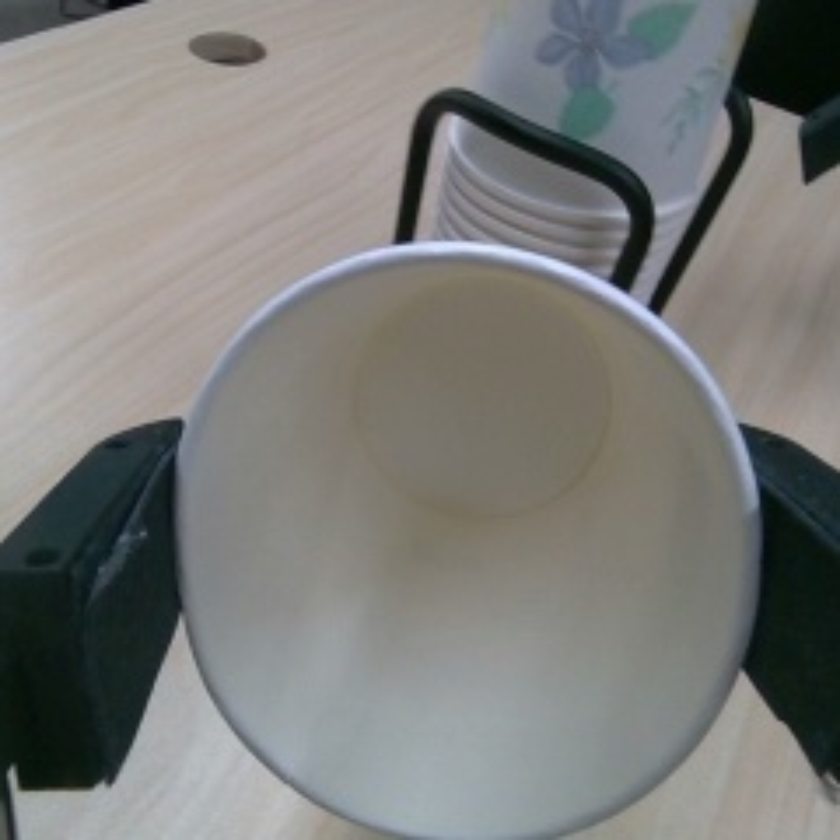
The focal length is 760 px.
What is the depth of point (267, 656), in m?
0.094
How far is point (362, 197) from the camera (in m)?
0.388
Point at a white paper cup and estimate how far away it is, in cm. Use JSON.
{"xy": [470, 519], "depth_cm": 13.9}
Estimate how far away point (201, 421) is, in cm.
8.6
